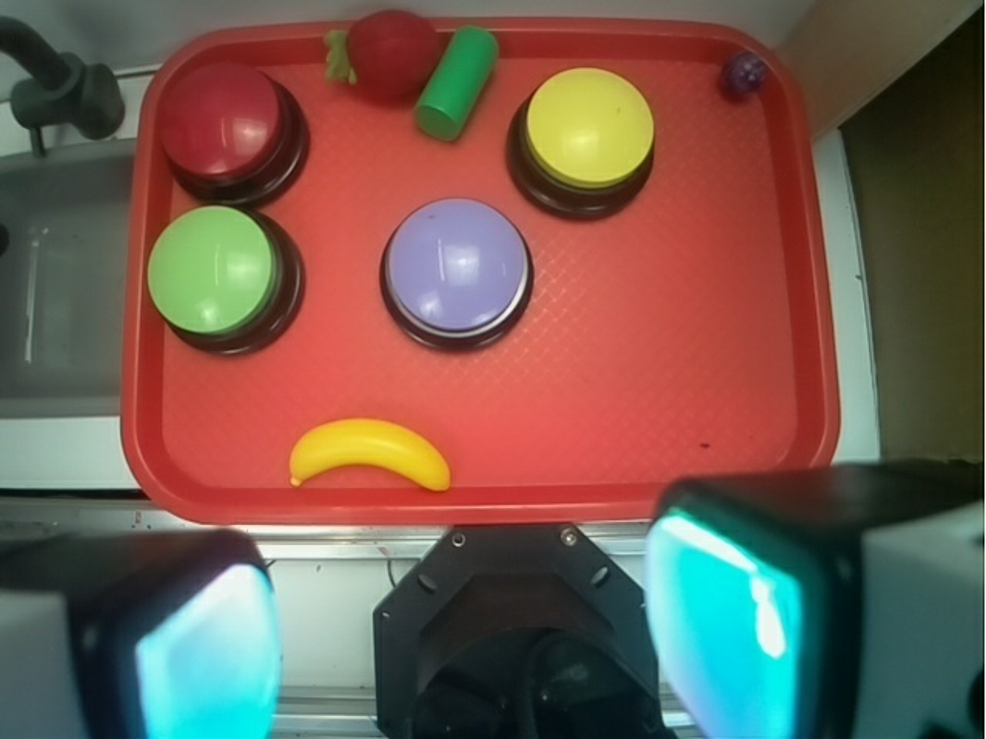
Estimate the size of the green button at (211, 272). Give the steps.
Physical span ≈ 6.8 cm
Endpoints: (211, 207), (211, 333)
Apparent span = 333 − 207 = 126 px
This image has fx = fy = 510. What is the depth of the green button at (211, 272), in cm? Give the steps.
Distance from the camera = focal length × physical span / apparent span = 510 × 6.8 / 126 = 27.5 cm
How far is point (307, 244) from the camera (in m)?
0.297
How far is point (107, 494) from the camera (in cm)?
29.7
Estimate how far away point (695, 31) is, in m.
0.295
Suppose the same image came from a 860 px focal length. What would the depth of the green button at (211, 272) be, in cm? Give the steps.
Distance from the camera = focal length × physical span / apparent span = 860 × 6.8 / 126 = 46.4 cm
